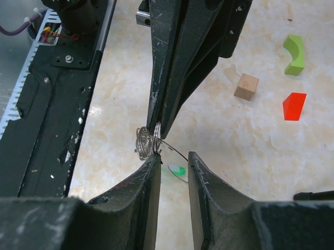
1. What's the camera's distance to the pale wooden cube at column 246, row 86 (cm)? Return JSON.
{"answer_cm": 36.8}
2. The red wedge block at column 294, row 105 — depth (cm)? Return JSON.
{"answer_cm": 36.3}
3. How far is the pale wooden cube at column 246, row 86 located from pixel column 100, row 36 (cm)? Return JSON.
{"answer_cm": 29.7}
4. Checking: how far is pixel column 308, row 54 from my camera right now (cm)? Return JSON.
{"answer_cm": 43.1}
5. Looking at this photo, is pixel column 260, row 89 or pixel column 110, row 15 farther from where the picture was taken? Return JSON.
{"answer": "pixel column 110, row 15"}
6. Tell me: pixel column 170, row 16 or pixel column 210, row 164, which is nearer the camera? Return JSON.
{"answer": "pixel column 170, row 16"}
